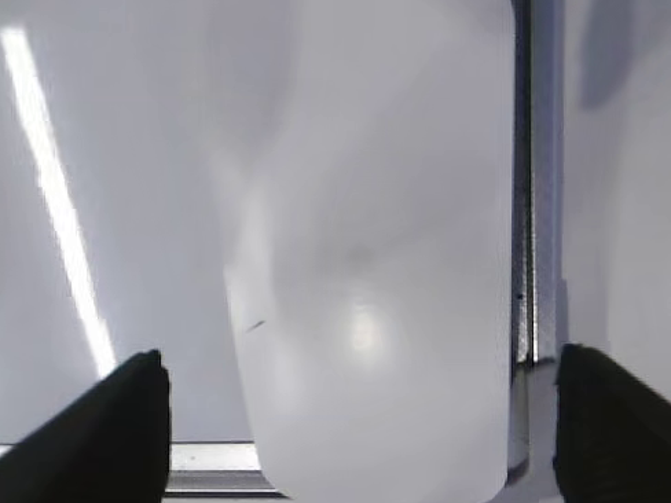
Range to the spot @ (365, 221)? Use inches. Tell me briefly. The depth of the spot @ (365, 221) is 5 inches.
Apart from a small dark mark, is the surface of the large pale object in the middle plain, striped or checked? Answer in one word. Plain
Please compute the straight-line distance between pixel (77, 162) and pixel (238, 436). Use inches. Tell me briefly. The estimated distance from pixel (238, 436) to pixel (77, 162) is 4 inches.
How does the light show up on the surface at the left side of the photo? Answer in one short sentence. It shows as a long, bright white streak of glare.
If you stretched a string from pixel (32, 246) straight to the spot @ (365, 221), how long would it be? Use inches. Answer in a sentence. Taking depth into account, pixel (32, 246) and the spot @ (365, 221) are 4 inches apart.
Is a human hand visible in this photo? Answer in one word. No
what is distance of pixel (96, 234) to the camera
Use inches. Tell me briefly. Looking through the camera, pixel (96, 234) is about 7 inches away.
